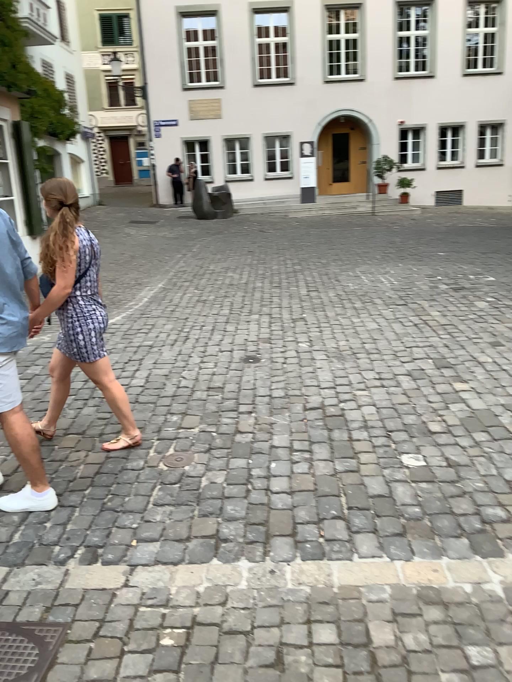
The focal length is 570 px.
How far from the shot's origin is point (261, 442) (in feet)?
11.7

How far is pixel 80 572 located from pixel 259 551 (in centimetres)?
79

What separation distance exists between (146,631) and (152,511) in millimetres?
800

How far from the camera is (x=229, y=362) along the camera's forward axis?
16.3ft

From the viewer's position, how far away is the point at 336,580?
239 centimetres

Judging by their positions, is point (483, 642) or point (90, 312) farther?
point (90, 312)

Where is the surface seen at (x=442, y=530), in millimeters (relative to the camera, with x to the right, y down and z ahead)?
(875, 902, 2684)

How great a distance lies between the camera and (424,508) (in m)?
2.85

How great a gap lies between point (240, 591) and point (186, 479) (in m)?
0.94

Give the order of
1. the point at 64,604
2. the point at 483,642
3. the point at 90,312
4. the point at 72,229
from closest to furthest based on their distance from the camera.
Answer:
the point at 483,642 → the point at 64,604 → the point at 72,229 → the point at 90,312

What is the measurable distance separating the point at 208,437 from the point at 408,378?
1.73 metres

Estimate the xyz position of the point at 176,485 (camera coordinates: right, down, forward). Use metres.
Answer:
(-0.45, 0.80, 3.13)

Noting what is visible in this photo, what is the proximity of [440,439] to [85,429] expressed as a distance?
2313mm

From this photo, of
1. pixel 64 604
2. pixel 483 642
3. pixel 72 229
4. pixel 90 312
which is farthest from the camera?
pixel 90 312

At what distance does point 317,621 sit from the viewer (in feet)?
7.14

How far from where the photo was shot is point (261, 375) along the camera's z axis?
4.66 m

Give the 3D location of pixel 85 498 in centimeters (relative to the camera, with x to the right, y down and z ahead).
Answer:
(-91, 85, 303)

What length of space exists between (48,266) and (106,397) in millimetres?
898

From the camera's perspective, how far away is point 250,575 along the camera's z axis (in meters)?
2.43

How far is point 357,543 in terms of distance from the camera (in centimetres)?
261

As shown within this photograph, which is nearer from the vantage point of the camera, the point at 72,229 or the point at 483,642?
the point at 483,642

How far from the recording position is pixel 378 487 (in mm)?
3041
